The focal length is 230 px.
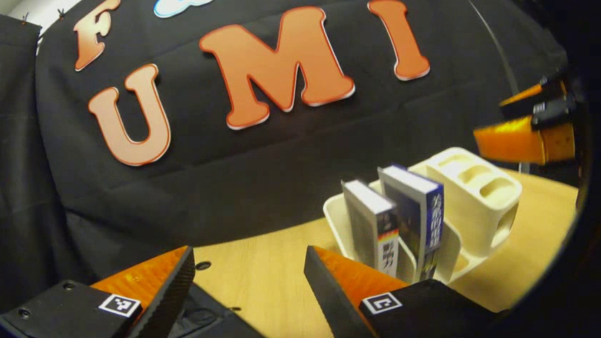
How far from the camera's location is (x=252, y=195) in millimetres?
683

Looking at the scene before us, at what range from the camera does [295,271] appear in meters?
0.528

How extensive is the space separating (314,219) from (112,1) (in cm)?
113.9

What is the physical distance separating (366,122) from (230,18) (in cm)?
51.7

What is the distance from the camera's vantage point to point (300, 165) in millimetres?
667

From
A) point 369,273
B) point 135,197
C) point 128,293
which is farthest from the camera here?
point 135,197

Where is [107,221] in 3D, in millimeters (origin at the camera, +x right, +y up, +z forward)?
(-741, -271, 649)

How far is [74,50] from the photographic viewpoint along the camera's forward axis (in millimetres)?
412

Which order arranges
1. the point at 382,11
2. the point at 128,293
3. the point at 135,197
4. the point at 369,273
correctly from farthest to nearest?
1. the point at 135,197
2. the point at 382,11
3. the point at 369,273
4. the point at 128,293

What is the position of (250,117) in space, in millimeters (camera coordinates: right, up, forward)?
(-131, 155, 584)

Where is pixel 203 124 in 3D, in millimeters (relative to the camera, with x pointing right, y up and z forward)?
(-269, 141, 583)

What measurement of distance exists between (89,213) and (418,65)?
1.378 meters

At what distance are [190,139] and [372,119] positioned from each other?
0.540 metres

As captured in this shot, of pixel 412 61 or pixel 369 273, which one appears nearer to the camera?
pixel 369 273

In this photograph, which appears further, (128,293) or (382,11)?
(382,11)

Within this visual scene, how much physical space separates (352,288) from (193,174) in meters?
0.641

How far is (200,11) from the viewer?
45.6cm

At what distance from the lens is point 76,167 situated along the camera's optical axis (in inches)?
22.12

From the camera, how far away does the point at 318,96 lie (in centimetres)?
59.0

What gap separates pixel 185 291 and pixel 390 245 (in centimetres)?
26.2

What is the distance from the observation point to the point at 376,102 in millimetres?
633

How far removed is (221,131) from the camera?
0.598 metres

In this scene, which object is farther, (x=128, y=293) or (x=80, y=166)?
(x=80, y=166)
